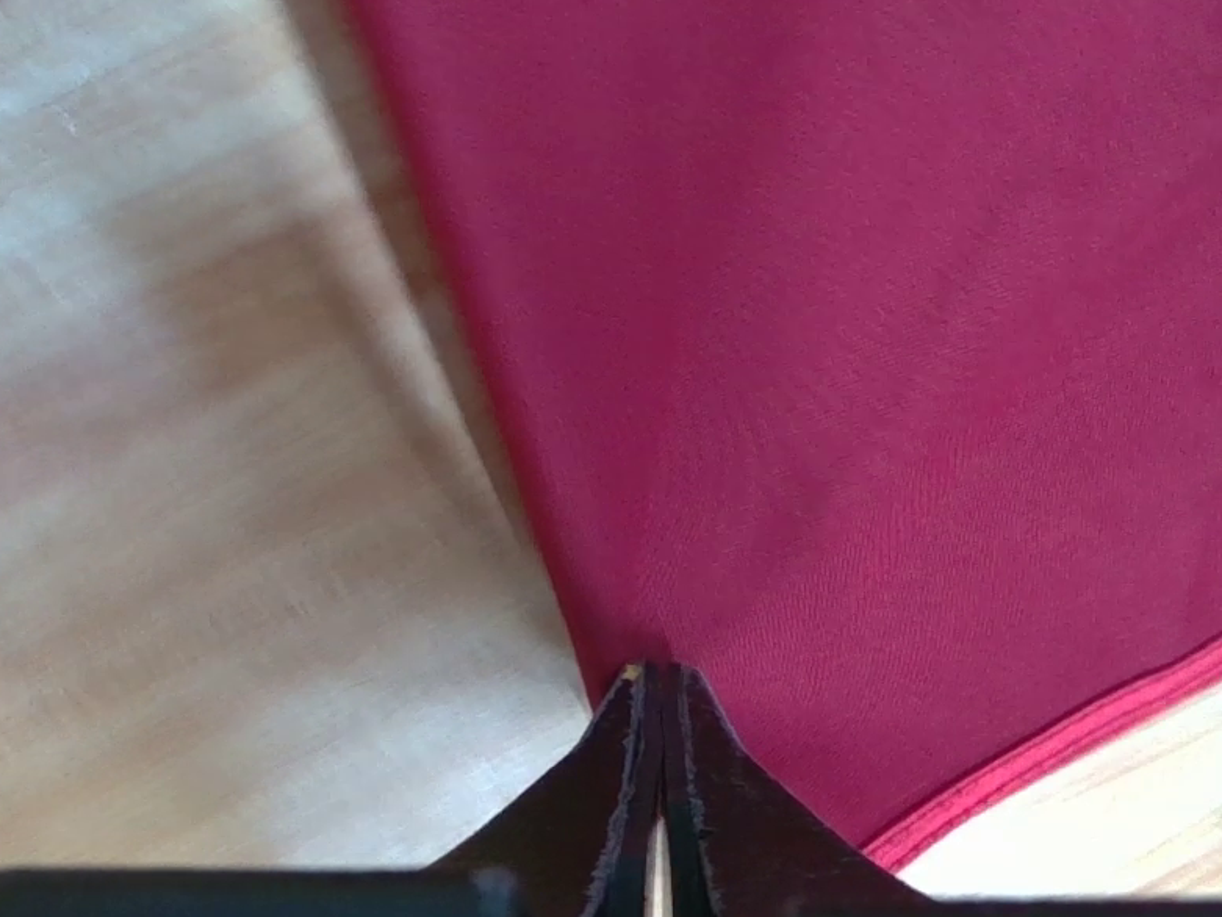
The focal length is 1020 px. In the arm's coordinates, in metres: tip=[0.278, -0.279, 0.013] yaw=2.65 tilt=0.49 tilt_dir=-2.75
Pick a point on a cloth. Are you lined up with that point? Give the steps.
Cloth: pixel (1031, 313)
Where the gripper would land: (649, 671)
Error right in the picture ≈ 0.058 m
Error up in the picture ≈ 0.050 m
Picture right, in the arm's axes = (cos(yaw), sin(yaw)) = (cos(2.65), sin(2.65)) = (-0.882, 0.472)
Picture up, in the arm's axes = (-sin(yaw), cos(yaw)) = (-0.472, -0.882)
Move = error right × picture right + error up × picture up = 0.058 × (-0.882, 0.472) + 0.050 × (-0.472, -0.882) = (-0.075, -0.017) m
Target = tip + move = (0.278, -0.279) + (-0.075, -0.017) = (0.203, -0.296) m
Length of the move = √((-0.075)² + (-0.017)²) = 0.077 m
Lined up (within 0.02 m)? 0.077 ≥ 0.02, so no
